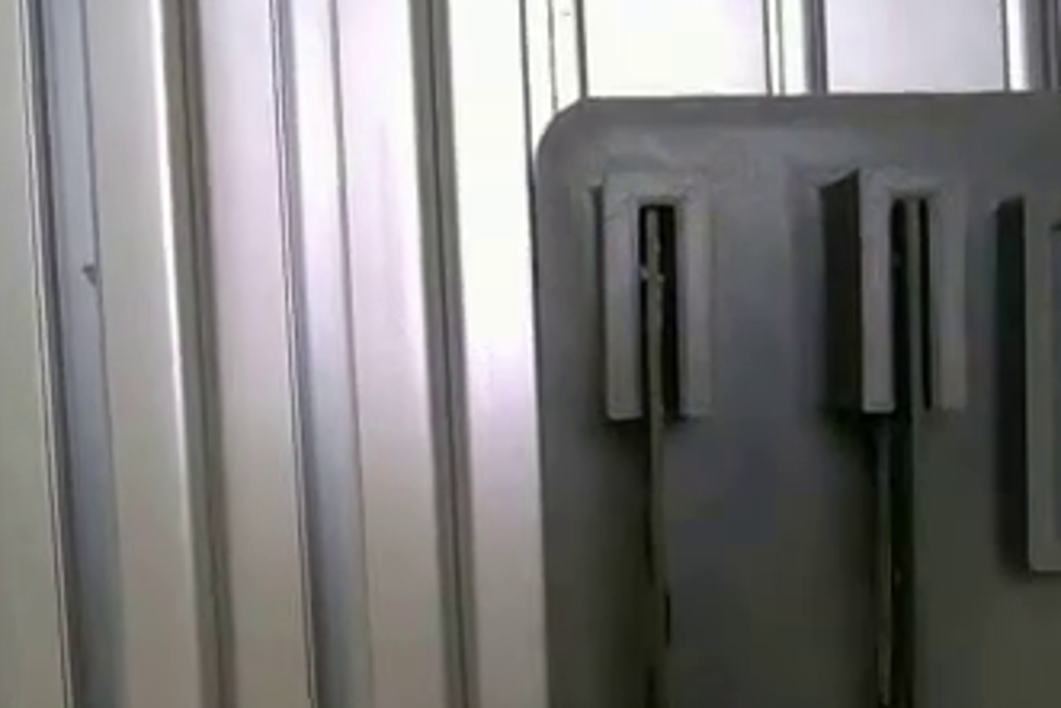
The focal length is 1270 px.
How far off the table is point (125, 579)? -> ~0 millimetres.
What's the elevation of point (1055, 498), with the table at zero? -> ~16 millimetres.
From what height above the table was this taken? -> ~205 millimetres.
